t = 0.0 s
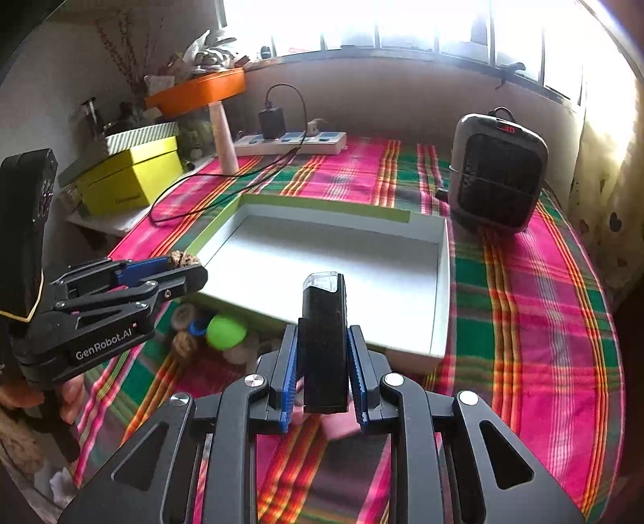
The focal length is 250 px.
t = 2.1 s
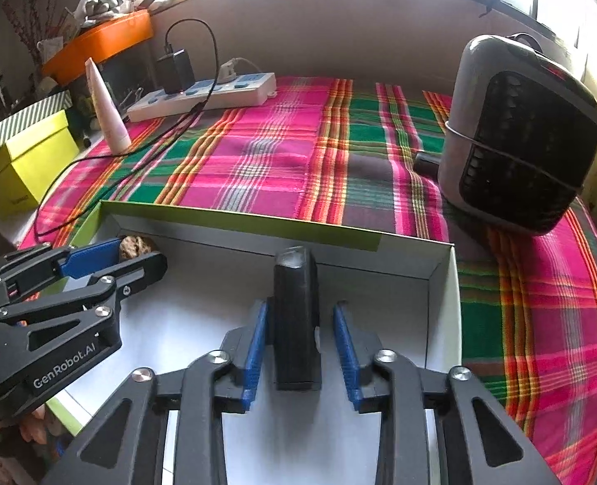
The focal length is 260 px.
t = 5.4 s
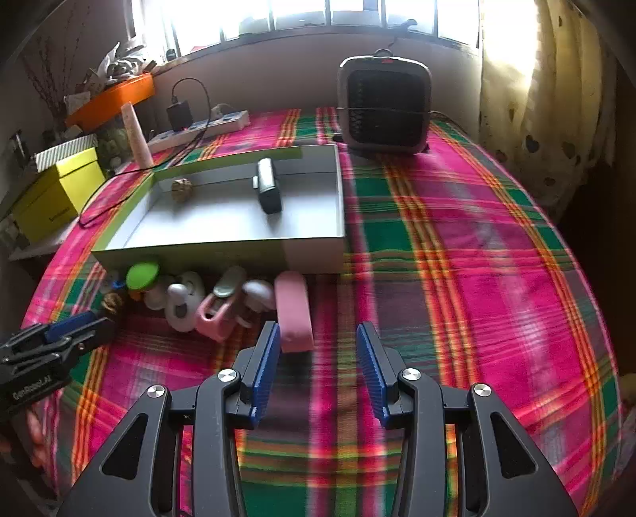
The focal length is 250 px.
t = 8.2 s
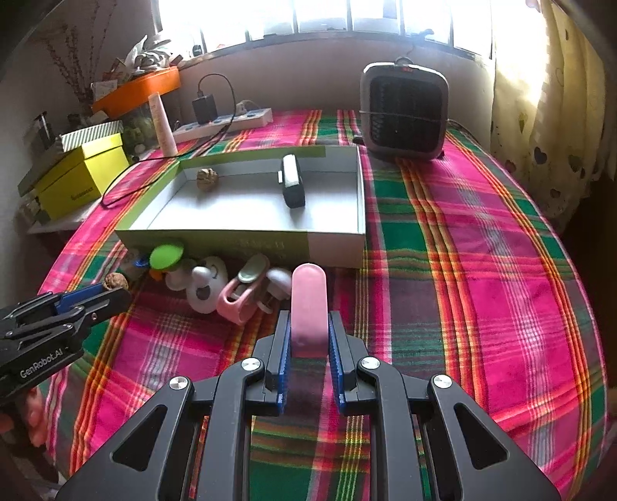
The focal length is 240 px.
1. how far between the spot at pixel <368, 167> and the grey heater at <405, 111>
Just about 92 mm.
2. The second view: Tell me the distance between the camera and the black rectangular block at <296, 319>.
It's roughly 105 mm from the lens.
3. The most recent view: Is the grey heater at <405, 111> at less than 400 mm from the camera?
Yes
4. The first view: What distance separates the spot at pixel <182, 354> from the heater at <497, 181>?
Roughly 349 mm in a straight line.
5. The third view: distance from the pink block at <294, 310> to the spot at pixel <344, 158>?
Estimated: 230 mm.
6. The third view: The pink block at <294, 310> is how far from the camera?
It's about 133 mm away.
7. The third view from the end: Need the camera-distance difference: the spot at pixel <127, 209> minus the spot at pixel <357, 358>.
Around 75 mm deeper.
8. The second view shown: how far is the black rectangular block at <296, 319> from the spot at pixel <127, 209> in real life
Somewhere around 144 mm.
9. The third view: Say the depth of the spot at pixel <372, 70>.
The spot at pixel <372, 70> sits about 211 mm away.
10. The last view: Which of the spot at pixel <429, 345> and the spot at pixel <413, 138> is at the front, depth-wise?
Should be the spot at pixel <429, 345>.
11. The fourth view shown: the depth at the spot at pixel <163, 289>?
That's 179 mm.
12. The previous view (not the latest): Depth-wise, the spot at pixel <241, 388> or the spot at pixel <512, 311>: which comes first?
Looks like the spot at pixel <241, 388>.
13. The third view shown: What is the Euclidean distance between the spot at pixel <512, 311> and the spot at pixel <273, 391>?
I'd say 177 mm.
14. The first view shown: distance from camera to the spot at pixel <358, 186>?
I'd estimate 339 mm.
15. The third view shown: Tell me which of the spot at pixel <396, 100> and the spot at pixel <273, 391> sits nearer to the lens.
The spot at pixel <273, 391> is closer to the camera.
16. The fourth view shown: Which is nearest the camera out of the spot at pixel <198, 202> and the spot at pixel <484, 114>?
The nearer one is the spot at pixel <198, 202>.
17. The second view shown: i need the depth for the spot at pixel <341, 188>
Looks like 188 mm.
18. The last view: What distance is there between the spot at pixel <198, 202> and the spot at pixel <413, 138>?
My estimate is 283 mm.
